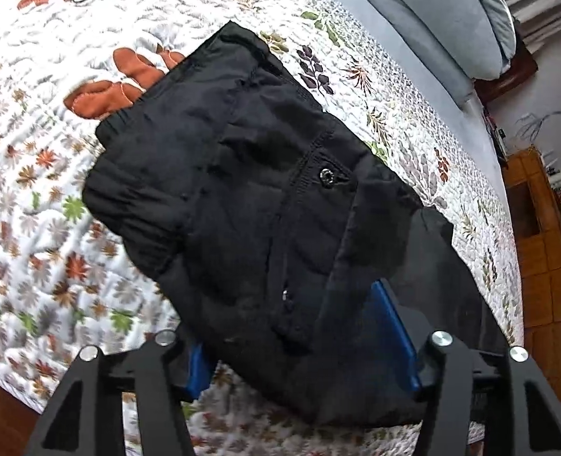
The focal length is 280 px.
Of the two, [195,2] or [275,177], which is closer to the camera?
[275,177]

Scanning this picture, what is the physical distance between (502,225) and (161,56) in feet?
3.462

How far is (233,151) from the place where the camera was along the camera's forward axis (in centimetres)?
15.4

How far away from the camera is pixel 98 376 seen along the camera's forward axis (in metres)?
0.057

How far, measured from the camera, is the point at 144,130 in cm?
13.7

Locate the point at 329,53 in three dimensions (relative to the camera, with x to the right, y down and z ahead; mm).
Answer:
(76, -288, 393)

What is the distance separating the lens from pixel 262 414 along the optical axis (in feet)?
0.556

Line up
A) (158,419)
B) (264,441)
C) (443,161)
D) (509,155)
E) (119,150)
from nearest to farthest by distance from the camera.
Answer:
(158,419) → (119,150) → (264,441) → (443,161) → (509,155)

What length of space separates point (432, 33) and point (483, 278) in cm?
79.7

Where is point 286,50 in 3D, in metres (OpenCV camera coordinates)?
(0.003, -0.236, 0.319)

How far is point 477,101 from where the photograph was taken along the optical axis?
1.301 meters

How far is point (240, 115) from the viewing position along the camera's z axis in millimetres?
158

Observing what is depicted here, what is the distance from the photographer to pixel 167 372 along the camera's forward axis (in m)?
0.066

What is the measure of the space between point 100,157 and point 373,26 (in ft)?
2.563

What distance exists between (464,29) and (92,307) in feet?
3.575

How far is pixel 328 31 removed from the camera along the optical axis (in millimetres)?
416

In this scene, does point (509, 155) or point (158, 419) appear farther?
point (509, 155)

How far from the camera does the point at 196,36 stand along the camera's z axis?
0.219 meters

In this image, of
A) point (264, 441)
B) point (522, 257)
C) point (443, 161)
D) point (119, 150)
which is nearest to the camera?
point (119, 150)

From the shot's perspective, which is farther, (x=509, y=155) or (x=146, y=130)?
(x=509, y=155)

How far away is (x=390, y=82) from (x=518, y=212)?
7.522ft

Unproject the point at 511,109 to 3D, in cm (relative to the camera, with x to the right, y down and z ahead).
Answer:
(185.7, -96.0, 153.6)

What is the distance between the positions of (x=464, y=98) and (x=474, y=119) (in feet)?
0.890
